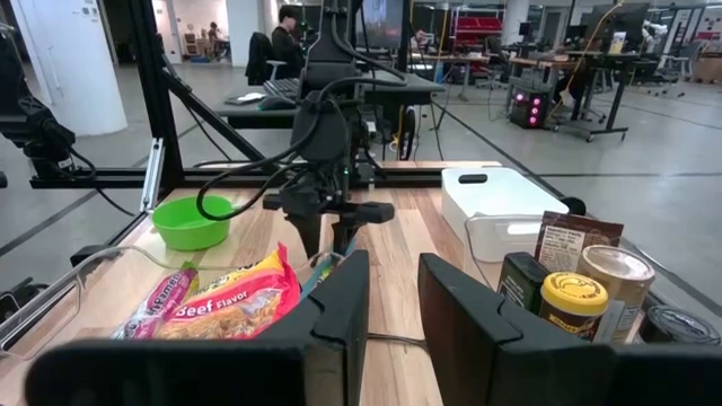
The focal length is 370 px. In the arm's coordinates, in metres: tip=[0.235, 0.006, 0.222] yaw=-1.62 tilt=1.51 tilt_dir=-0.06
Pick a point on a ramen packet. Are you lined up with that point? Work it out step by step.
Ramen packet: pixel (252, 297)
Where the gripper would land, going straight down: below the picture
Error right in the picture ~ -0.090 m
Error up in the picture ~ 0.134 m
Picture right, in the arm's axes = (cos(yaw), sin(yaw)) = (cos(-1.62), sin(-1.62)) = (-0.049, -0.999)
Picture up, in the arm's axes = (-sin(yaw), cos(yaw)) = (0.999, -0.049)
Move = error right * picture right + error up * picture up = -0.090 * (-0.049, -0.999) + 0.134 * (0.999, -0.049) = (0.138, 0.083) m
Target = tip + move = (0.235, 0.006) + (0.138, 0.083) = (0.373, 0.089) m
Distance to move = sqrt(0.138**2 + 0.083**2) = 0.161 m
Lined up (within 0.02 m)? 0.161 >= 0.02, so no
